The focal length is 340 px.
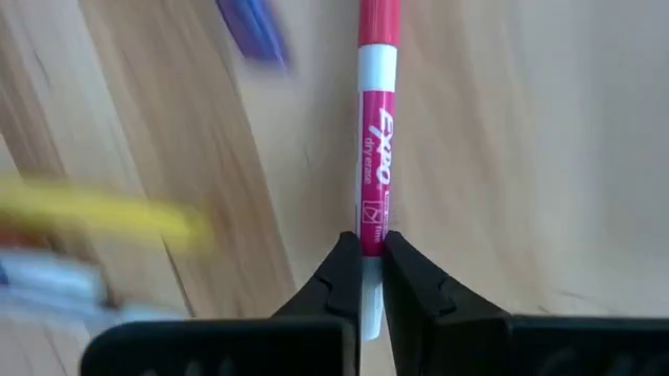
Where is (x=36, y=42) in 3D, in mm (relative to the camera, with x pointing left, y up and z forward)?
(103, 49, 113)

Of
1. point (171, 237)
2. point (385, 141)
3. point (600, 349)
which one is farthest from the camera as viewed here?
point (171, 237)

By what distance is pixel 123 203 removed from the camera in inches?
4.65

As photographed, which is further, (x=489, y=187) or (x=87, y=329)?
(x=87, y=329)

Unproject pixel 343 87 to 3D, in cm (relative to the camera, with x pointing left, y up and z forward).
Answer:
(-0.1, 3.3, 10.9)

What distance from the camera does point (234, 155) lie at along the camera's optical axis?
116 mm

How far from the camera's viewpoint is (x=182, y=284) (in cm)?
12.7

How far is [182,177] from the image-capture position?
119 millimetres

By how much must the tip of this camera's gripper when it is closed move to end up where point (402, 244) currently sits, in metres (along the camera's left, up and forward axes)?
(-0.006, 0.003, -0.016)

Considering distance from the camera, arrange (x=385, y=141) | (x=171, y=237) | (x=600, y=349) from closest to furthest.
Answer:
(x=600, y=349)
(x=385, y=141)
(x=171, y=237)

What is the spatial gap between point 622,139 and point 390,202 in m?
0.076

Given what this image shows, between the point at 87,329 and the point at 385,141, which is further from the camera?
the point at 87,329

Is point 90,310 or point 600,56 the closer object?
point 600,56

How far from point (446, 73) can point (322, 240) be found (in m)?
0.069

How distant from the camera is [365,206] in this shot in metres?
0.098

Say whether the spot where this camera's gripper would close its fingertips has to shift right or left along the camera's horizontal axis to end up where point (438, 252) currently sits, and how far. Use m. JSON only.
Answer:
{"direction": "right", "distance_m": 0.023}

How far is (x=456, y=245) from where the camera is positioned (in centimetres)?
11.7

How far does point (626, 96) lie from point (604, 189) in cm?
3.0

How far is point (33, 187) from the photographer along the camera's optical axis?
0.118 metres

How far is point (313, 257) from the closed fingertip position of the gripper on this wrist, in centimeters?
2.5

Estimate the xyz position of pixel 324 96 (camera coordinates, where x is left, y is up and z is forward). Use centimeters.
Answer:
(0.6, 3.0, 11.0)

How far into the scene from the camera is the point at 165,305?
5.08 inches

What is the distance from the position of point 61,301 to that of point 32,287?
1.1cm

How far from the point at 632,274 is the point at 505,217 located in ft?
0.160

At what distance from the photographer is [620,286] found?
11.6 cm

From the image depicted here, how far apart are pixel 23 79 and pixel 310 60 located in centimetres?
10.1

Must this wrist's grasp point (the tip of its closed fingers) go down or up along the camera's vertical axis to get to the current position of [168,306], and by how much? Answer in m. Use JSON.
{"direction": "down", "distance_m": 0.027}
